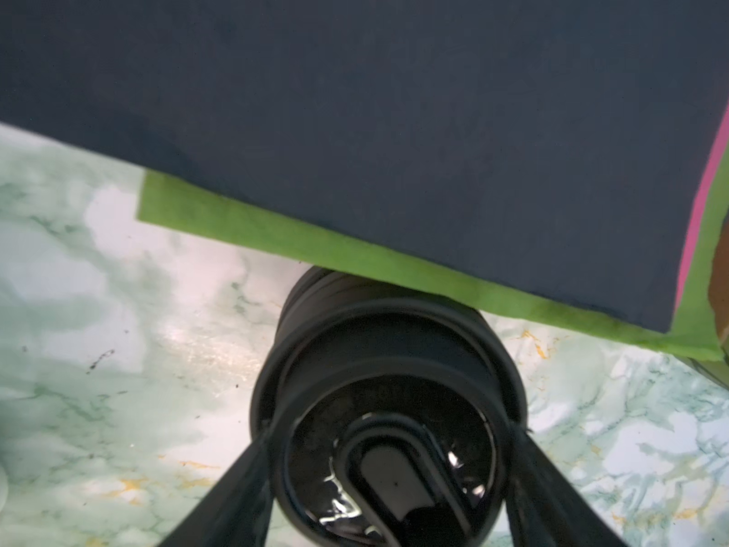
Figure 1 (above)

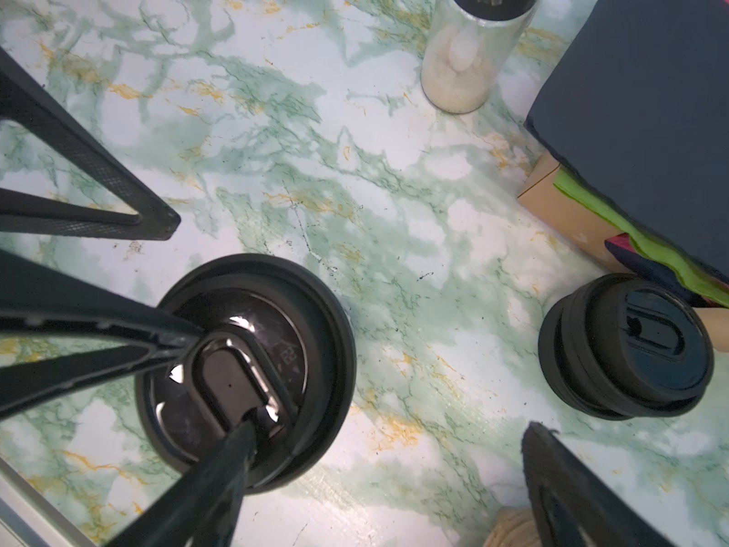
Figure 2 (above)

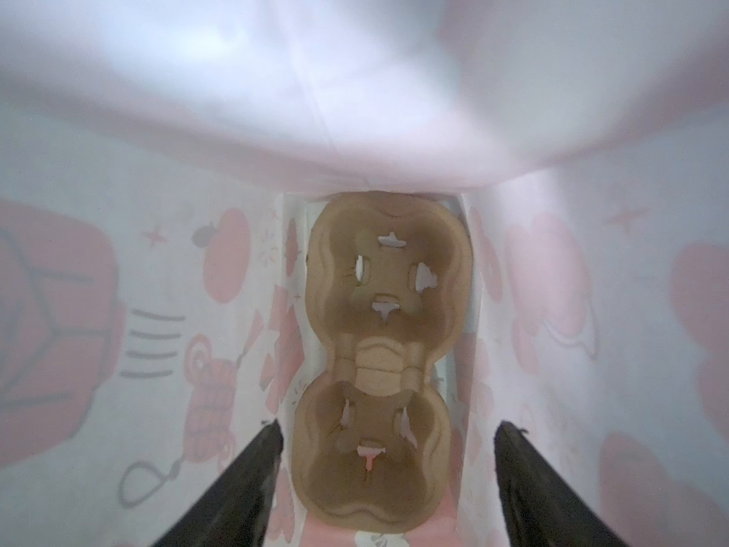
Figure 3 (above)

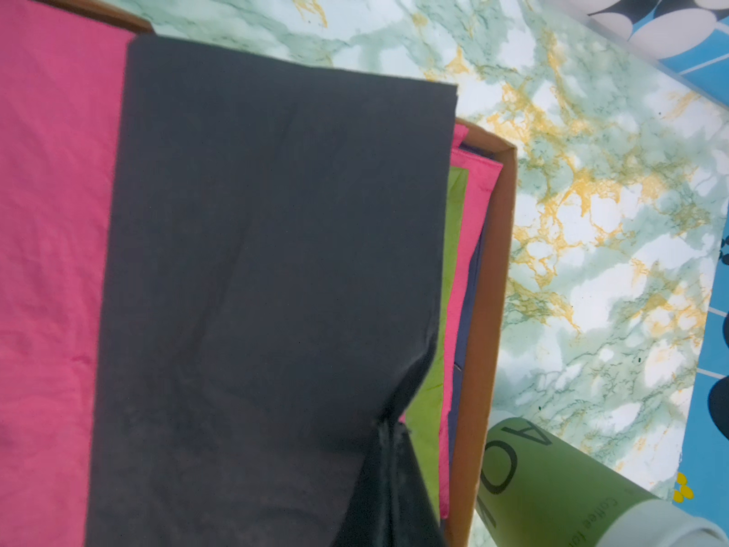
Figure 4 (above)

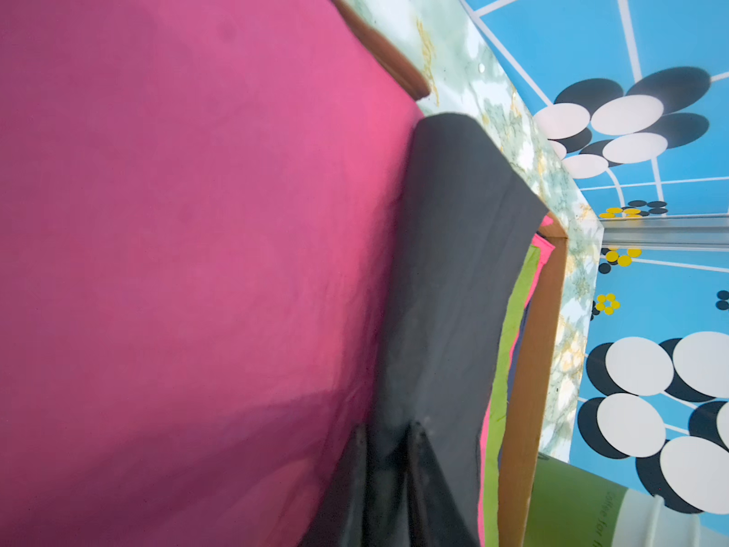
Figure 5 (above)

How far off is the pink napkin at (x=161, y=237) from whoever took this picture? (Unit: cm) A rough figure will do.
5cm
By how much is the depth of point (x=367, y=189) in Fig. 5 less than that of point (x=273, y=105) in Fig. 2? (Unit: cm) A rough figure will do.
18cm
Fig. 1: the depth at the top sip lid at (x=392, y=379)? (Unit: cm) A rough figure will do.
8cm
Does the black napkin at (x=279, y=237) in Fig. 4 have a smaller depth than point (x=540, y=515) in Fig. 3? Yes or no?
no
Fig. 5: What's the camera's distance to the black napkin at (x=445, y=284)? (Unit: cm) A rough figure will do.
10cm
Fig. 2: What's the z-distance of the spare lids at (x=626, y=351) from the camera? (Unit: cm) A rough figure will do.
17cm
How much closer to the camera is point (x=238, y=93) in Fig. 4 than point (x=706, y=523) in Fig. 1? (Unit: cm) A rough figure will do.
16cm
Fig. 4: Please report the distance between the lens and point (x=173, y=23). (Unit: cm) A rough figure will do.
14cm
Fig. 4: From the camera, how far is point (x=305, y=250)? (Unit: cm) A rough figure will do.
10cm
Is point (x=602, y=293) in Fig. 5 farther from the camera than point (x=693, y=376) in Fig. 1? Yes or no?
yes
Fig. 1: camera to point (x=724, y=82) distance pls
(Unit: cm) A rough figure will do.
9cm
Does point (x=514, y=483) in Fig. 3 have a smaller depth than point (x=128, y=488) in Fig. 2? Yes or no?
yes
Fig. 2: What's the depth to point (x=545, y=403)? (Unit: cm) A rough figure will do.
23cm
